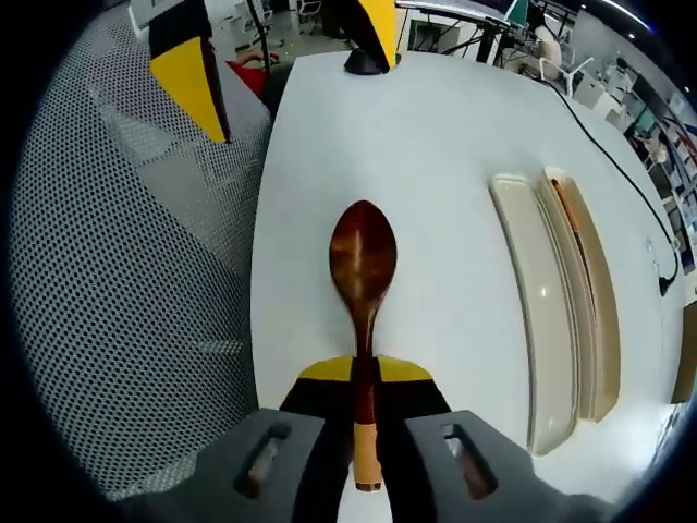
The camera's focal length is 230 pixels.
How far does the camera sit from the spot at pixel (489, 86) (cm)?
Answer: 25.7 centimeters
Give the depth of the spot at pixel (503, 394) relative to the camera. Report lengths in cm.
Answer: 10.8 centimeters
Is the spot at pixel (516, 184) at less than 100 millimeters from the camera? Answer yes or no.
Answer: No
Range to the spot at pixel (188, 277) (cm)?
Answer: 11.3 centimeters
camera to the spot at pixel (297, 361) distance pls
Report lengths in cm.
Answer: 12.2 centimeters
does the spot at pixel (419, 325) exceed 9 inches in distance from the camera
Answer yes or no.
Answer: No
